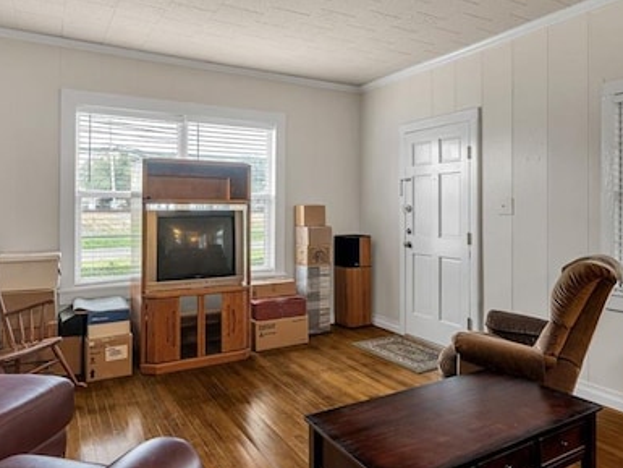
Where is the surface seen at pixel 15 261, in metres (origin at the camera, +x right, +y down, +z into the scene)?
(-2.12, 0.19, 3.56)

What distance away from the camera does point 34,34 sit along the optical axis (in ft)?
12.8

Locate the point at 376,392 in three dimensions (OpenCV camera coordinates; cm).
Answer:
(47, 113, 346)

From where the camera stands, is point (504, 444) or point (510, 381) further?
point (510, 381)

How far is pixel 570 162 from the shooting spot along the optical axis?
3268 millimetres

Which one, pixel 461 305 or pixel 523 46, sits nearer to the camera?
pixel 523 46

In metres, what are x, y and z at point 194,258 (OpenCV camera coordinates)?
(-1.00, 0.20, 4.19)

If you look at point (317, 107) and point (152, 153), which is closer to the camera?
point (152, 153)

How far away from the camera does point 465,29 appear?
361cm

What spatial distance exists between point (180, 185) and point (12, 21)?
1721 millimetres

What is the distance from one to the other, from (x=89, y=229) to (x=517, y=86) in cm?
374

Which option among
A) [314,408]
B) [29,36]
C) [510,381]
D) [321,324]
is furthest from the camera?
[321,324]

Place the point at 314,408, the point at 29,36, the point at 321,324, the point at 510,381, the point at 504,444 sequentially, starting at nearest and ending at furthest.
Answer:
1. the point at 504,444
2. the point at 510,381
3. the point at 314,408
4. the point at 29,36
5. the point at 321,324

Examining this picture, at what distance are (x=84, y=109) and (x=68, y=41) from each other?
56cm

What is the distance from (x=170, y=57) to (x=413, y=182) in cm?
260

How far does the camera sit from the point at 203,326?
4.10 metres

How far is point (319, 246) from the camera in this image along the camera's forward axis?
4.96 meters

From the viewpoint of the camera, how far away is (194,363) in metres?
4.04

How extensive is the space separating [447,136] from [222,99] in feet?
7.24

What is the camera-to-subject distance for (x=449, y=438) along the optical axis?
174 cm

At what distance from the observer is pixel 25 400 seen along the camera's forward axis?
201 cm

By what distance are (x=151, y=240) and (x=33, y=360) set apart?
117 centimetres

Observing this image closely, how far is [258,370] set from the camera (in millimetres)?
3978
